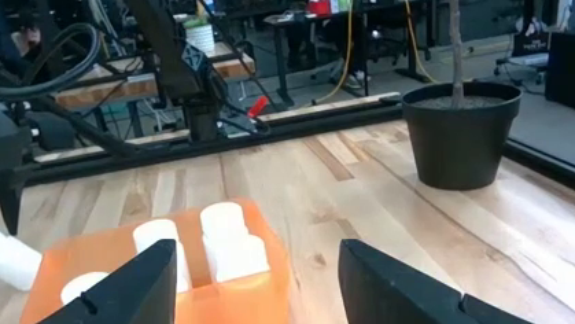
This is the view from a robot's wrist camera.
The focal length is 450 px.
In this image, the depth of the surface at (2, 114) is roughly 332 mm.
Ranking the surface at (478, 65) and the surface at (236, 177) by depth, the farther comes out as the surface at (478, 65).
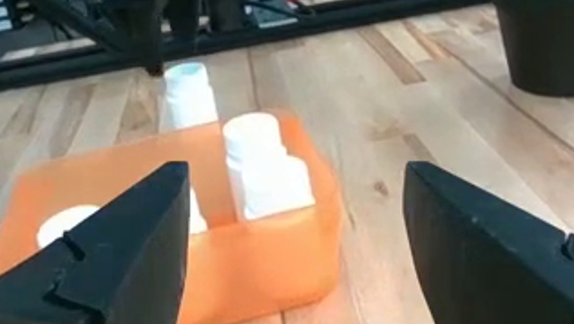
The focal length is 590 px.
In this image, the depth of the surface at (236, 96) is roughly 615 mm.
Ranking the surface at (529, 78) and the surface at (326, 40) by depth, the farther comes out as the surface at (326, 40).
